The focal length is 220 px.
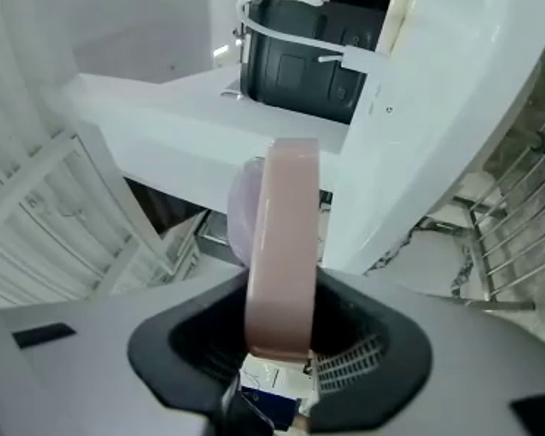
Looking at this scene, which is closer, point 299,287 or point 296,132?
point 299,287

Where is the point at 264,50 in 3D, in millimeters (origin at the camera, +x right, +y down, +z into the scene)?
(-47, -735, 797)

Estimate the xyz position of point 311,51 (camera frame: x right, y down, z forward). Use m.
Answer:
(0.159, -0.690, 0.746)

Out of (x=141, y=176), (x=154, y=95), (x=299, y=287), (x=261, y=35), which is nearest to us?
(x=299, y=287)

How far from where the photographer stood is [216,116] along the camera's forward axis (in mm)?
863

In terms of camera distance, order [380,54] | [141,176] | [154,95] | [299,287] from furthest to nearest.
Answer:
1. [141,176]
2. [154,95]
3. [380,54]
4. [299,287]

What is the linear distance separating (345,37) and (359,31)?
2.60 inches

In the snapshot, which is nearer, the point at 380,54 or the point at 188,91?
the point at 380,54

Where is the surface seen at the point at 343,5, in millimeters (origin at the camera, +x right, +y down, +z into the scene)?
(281, -837, 594)

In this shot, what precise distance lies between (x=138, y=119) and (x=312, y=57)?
0.91 meters

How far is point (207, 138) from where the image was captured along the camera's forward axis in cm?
90.2

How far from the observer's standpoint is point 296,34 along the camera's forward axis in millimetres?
718

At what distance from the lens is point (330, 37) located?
0.69 m

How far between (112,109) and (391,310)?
1428mm

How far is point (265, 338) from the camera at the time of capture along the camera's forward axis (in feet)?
0.29

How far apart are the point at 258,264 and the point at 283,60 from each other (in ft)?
3.29

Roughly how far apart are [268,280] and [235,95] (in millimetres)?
1112

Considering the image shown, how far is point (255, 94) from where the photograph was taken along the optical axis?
95.5 cm

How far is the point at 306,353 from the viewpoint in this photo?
86 millimetres

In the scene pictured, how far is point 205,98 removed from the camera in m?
0.94

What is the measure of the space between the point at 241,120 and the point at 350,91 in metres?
0.50

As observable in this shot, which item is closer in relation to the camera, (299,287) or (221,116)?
(299,287)

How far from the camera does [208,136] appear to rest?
0.89 meters
